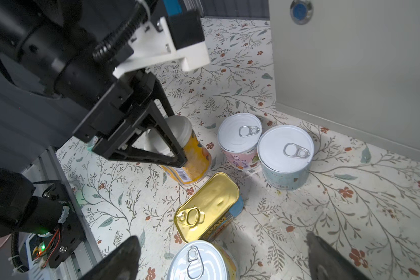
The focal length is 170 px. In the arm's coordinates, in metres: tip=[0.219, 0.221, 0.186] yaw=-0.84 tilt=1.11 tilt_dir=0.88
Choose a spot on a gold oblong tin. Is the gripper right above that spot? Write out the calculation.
Gold oblong tin: pixel (206, 208)
Spot straight below the gripper: (260, 264)
Gap right in the image: about -0.062 m
Gap up in the image: about 0.064 m
Image right, in the arm's axes = (cos(yaw), sin(yaw)) = (cos(-0.84), sin(-0.84)) = (0.667, -0.745)
Image up, in the arm's axes = (-sin(yaw), cos(yaw)) = (0.745, 0.667)
Move = gap right * image right + gap up * image up = -0.062 * (0.667, -0.745) + 0.064 * (0.745, 0.667) = (0.006, 0.089) m
Target = tip + move = (0.219, 0.221) + (0.006, 0.089) = (0.225, 0.310) m
Length of the move = sqrt(0.006^2 + 0.089^2) = 0.089 m
Lined up (within 0.02 m)? 0.089 >= 0.02, so no
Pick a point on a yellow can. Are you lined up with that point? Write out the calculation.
Yellow can: pixel (201, 274)
Spot straight below the gripper: (260, 264)
Gap right in the image: about -0.060 m
Gap up in the image: about -0.009 m
Image right, in the arm's axes = (cos(yaw), sin(yaw)) = (cos(-0.84), sin(-0.84)) = (0.667, -0.745)
Image up, in the arm's axes = (-sin(yaw), cos(yaw)) = (0.745, 0.667)
Move = gap right * image right + gap up * image up = -0.060 * (0.667, -0.745) + (-0.009) * (0.745, 0.667) = (-0.047, 0.039) m
Target = tip + move = (0.219, 0.221) + (-0.047, 0.039) = (0.172, 0.260) m
Length of the move = sqrt((-0.047)^2 + 0.039^2) = 0.061 m
Lined up (within 0.02 m)? 0.061 >= 0.02, so no
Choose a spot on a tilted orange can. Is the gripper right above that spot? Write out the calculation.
Tilted orange can: pixel (193, 160)
Spot straight below the gripper: (260, 264)
Gap right in the image: about -0.060 m
Gap up in the image: about 0.104 m
Image right, in the arm's axes = (cos(yaw), sin(yaw)) = (cos(-0.84), sin(-0.84)) = (0.667, -0.745)
Image up, in the arm's axes = (-sin(yaw), cos(yaw)) = (0.745, 0.667)
Move = gap right * image right + gap up * image up = -0.060 * (0.667, -0.745) + 0.104 * (0.745, 0.667) = (0.037, 0.114) m
Target = tip + move = (0.219, 0.221) + (0.037, 0.114) = (0.256, 0.335) m
Length of the move = sqrt(0.037^2 + 0.114^2) = 0.120 m
Lined up (within 0.02 m)? 0.120 >= 0.02, so no
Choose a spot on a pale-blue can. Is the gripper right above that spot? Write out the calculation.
Pale-blue can: pixel (285, 157)
Spot straight below the gripper: (260, 264)
Gap right in the image: about 0.056 m
Gap up in the image: about 0.111 m
Image right, in the arm's axes = (cos(yaw), sin(yaw)) = (cos(-0.84), sin(-0.84)) = (0.667, -0.745)
Image up, in the arm's axes = (-sin(yaw), cos(yaw)) = (0.745, 0.667)
Move = gap right * image right + gap up * image up = 0.056 * (0.667, -0.745) + 0.111 * (0.745, 0.667) = (0.120, 0.032) m
Target = tip + move = (0.219, 0.221) + (0.120, 0.032) = (0.339, 0.253) m
Length of the move = sqrt(0.120^2 + 0.032^2) = 0.124 m
Lined up (within 0.02 m)? 0.124 >= 0.02, so no
